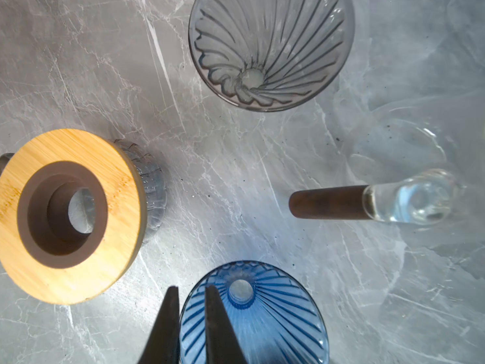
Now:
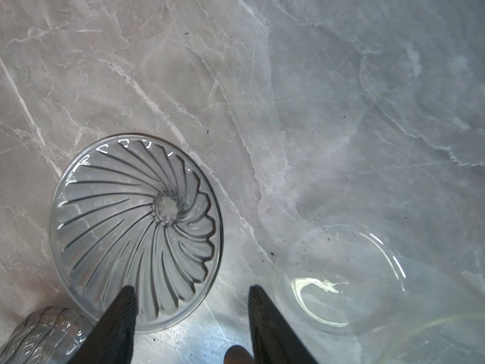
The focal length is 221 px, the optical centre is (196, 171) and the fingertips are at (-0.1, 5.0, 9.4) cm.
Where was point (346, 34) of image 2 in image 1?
out of view
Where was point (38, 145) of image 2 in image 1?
[138, 4]
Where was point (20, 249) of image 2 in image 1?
[96, 93]
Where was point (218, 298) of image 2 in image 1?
[278, 168]
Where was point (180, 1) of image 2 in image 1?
out of view
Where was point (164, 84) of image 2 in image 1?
out of view
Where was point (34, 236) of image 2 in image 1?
[113, 83]
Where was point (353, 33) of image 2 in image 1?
out of view
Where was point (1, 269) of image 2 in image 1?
[72, 107]
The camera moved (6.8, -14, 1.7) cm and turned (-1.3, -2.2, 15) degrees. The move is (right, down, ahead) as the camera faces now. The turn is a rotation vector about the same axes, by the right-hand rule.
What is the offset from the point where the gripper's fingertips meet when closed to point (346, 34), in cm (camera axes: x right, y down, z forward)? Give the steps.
Match in image 1: out of view, so can't triangulate
Estimated depth: about 18.7 cm
Right of the camera: about 12.8 cm
Down from the camera: about -10.9 cm
Offset = (right, down, depth) - fingertips = (12.8, -10.9, 18.7) - (-0.1, 5.0, 9.4) = (12.9, -15.9, 9.3) cm
If I closed now, would that point be between the fingertips? no
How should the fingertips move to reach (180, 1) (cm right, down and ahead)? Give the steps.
Match in image 1: out of view, so can't triangulate
Estimated depth: about 21.3 cm
Right of the camera: about -1.5 cm
Down from the camera: about -15.4 cm
Offset = (right, down, depth) - fingertips = (-1.5, -15.4, 21.3) - (-0.1, 5.0, 9.4) = (-1.4, -20.4, 11.9) cm
If I closed now, would that point be between the fingertips? no
